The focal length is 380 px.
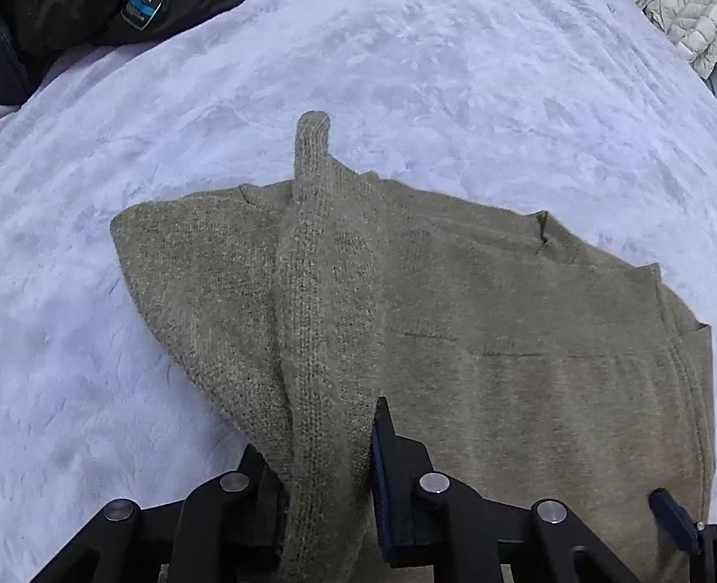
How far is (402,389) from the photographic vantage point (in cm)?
19.8

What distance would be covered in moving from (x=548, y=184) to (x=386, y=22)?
0.260 meters

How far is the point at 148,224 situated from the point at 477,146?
262mm

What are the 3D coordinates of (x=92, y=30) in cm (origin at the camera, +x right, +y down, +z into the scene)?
(-29.8, -30.9, 28.3)

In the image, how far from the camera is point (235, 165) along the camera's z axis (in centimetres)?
26.3

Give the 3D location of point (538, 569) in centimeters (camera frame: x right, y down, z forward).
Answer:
(3.6, 5.2, 5.3)

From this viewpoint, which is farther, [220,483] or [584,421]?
[584,421]

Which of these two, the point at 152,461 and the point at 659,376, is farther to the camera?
the point at 659,376

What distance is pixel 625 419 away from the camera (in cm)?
20.2

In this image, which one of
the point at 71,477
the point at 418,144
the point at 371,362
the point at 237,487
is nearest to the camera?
the point at 237,487

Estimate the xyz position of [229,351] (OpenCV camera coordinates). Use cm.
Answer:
(-4.0, 1.9, 11.4)

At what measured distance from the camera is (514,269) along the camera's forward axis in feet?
0.810

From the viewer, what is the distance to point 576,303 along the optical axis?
0.239 metres

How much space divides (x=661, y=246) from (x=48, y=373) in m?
0.508

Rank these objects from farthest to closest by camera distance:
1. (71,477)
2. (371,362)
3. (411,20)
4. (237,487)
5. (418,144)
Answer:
(411,20)
(418,144)
(71,477)
(371,362)
(237,487)

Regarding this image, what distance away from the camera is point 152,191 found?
0.252 m

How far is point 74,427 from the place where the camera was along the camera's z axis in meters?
0.173

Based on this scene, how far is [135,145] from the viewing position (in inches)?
10.66

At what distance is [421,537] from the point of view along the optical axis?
2.52 inches

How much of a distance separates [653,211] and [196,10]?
0.544 metres

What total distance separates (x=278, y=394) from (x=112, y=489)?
0.486 ft

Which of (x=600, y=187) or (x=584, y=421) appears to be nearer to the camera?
(x=584, y=421)

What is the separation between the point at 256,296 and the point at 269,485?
6.7 centimetres
